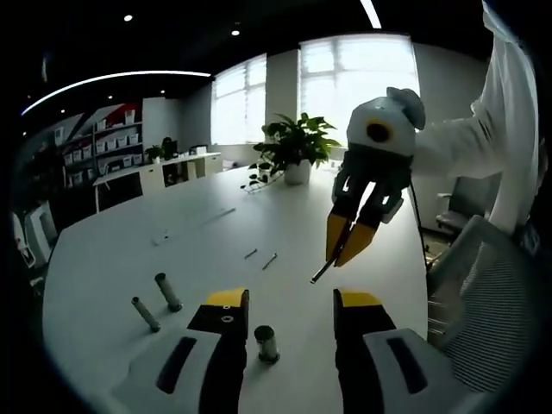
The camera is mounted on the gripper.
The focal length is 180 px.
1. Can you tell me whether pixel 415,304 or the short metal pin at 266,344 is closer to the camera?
The short metal pin at 266,344.
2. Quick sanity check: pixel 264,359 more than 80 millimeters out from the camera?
Yes.
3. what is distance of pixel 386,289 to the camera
About 267 millimeters.
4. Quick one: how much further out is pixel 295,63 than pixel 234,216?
About 1666 millimeters.
